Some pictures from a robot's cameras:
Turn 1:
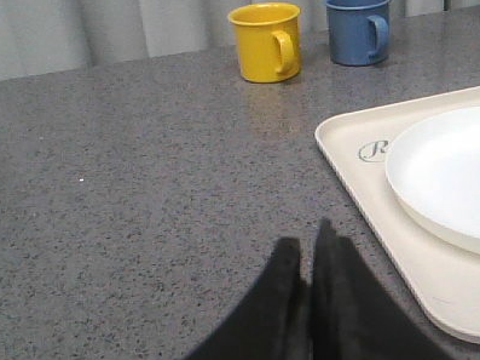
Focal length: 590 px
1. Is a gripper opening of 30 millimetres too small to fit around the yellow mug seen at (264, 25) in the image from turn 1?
yes
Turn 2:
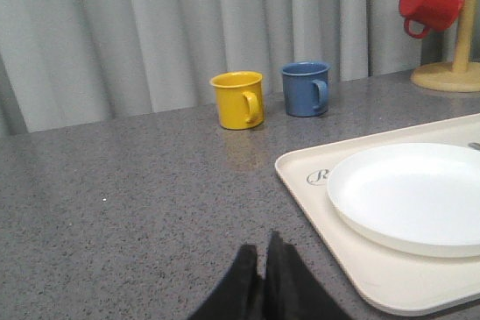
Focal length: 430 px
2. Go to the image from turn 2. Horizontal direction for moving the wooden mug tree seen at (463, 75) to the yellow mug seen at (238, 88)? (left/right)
left
